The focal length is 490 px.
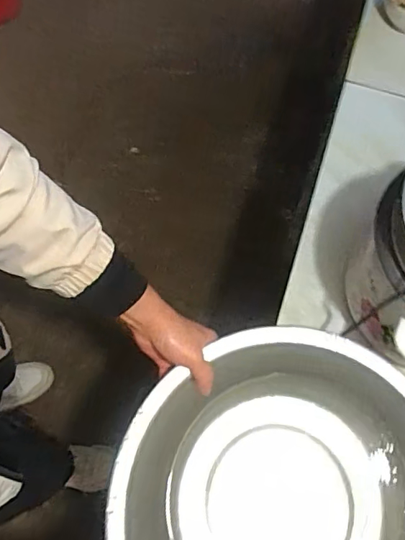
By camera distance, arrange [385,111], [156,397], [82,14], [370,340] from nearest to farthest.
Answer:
[156,397] < [370,340] < [385,111] < [82,14]

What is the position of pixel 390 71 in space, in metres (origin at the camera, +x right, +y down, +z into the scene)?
(0.345, -0.364, 0.875)

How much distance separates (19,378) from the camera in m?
1.29

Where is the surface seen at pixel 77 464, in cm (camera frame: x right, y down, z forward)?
(-30.1, 47.2, 122.6)

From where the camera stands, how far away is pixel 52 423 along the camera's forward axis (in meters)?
1.27

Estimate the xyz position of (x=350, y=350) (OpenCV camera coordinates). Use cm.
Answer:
(18.3, 9.8, 59.5)

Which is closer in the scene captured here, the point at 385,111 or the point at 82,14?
the point at 385,111

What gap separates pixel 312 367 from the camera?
62.3 cm

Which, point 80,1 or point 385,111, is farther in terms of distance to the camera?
point 80,1

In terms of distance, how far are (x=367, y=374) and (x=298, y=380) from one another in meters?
0.09

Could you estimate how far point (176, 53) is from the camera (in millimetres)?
1716

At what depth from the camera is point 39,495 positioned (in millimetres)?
1170

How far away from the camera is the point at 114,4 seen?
1.80m

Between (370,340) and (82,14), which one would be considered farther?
(82,14)

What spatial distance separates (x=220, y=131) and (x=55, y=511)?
1.19 meters

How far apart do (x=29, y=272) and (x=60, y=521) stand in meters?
0.88

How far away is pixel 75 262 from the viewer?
48.0 cm

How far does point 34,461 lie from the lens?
1.22 meters

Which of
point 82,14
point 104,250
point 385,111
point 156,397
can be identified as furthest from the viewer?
point 82,14

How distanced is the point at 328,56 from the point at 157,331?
1232 millimetres

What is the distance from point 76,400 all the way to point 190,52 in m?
1.20

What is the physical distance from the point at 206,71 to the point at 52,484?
4.380ft

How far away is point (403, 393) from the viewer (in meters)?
0.58
